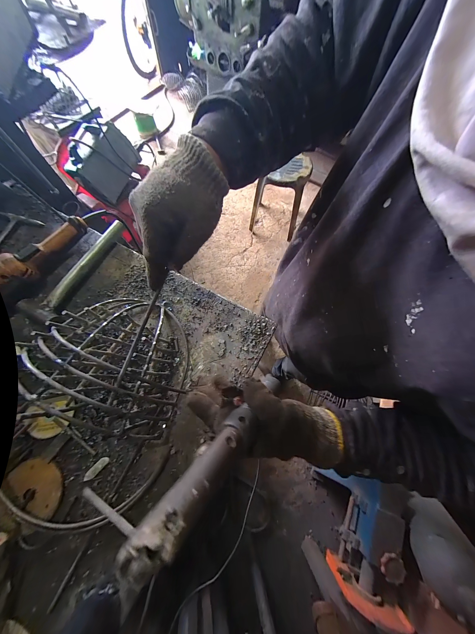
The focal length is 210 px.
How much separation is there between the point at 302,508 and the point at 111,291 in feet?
4.265

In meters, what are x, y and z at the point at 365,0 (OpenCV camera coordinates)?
(0.105, -0.258, 0.167)

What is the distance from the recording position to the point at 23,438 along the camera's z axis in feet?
0.999

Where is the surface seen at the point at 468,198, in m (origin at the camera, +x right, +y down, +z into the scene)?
(0.124, -0.063, 0.110)

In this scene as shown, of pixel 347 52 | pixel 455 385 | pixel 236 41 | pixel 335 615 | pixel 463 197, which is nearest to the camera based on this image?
pixel 463 197

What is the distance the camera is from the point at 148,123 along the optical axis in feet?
5.939

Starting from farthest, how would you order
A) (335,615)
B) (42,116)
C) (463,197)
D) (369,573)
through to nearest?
(42,116), (369,573), (335,615), (463,197)

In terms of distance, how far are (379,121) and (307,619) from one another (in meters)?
1.284

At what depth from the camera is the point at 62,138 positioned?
1.120 meters

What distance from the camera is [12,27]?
2.217ft

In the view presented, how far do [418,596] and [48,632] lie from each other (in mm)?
952

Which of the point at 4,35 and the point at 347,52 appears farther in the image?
the point at 4,35

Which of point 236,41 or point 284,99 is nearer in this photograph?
point 284,99

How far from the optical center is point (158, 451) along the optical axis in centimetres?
30.5

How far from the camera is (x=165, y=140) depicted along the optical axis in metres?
1.844

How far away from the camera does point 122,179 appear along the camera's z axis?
1.289m

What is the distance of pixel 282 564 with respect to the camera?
863mm

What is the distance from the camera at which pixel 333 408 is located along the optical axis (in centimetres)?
27.9

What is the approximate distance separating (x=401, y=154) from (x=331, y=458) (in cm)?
28.5

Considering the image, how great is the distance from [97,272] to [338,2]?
18.84 inches

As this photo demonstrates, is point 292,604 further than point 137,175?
No

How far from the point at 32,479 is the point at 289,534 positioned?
3.880 ft

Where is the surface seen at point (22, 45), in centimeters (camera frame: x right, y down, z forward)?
(-75.7, -95.7, 72.4)
